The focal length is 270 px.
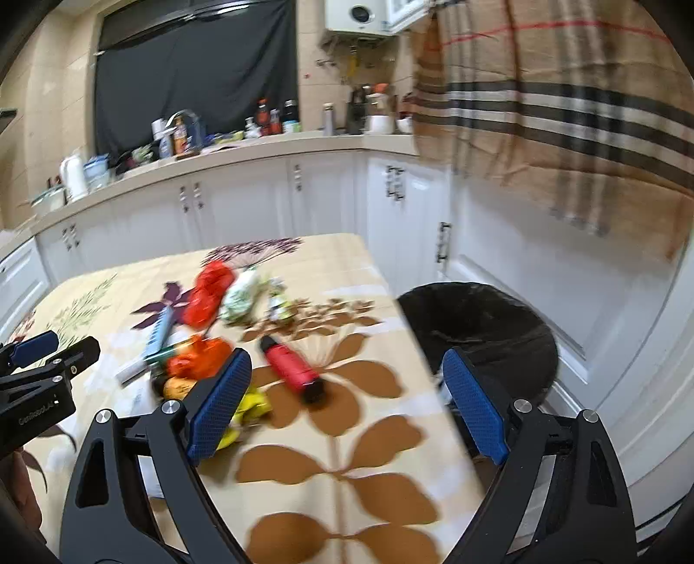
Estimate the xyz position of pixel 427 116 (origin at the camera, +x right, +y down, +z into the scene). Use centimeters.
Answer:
(18.1, -37.8, 51.7)

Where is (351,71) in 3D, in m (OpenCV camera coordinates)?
(0.020, -1.281, 1.279)

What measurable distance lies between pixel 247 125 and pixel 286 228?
32.41 inches

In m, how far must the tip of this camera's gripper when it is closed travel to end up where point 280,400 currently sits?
0.092

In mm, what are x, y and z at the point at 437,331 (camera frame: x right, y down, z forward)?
(160, 93, 461)

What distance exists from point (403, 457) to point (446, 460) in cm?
2.9

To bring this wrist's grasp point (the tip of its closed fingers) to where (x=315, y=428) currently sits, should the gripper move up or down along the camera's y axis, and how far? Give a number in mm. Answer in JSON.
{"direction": "down", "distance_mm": 65}

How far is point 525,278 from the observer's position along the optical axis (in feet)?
1.461

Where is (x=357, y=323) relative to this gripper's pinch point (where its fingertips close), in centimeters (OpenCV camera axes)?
(0.7, 0.6, 12.7)

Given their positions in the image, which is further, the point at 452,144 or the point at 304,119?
the point at 304,119

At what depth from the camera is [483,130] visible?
15.50 inches

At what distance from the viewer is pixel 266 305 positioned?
28.9 centimetres

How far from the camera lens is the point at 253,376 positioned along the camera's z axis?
20.3cm

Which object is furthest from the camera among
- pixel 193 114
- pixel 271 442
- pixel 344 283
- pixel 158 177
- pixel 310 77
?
pixel 310 77

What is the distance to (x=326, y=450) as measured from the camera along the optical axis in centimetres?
14.7

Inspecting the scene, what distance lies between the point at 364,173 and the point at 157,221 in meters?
0.973

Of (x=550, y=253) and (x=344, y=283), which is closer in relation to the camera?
(x=344, y=283)

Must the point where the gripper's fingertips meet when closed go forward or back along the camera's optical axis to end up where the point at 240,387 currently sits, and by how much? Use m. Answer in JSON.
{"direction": "back", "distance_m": 0.033}

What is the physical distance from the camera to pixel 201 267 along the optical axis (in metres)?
0.382

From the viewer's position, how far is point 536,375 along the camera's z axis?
11.18 inches

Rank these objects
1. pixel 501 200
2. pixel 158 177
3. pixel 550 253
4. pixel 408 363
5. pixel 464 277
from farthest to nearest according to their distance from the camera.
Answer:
1. pixel 158 177
2. pixel 464 277
3. pixel 501 200
4. pixel 550 253
5. pixel 408 363

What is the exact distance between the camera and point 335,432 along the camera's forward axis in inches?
6.26

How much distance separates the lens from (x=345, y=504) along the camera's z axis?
114mm

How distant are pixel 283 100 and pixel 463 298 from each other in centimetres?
159.7

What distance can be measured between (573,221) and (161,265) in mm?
674

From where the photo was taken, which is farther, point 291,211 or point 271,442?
point 291,211

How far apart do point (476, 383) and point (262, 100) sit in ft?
5.853
